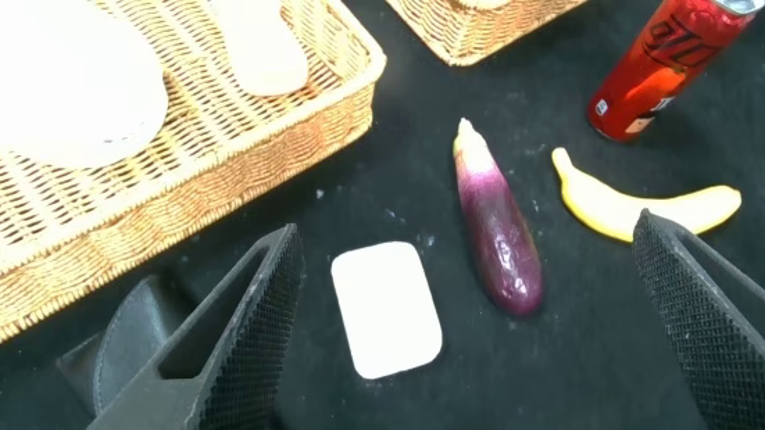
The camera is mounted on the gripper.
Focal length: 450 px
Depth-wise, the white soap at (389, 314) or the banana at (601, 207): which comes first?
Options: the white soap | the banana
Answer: the white soap
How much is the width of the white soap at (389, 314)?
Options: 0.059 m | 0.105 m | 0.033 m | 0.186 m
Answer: 0.059 m
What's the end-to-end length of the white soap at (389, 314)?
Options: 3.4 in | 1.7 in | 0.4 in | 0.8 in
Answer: 3.4 in
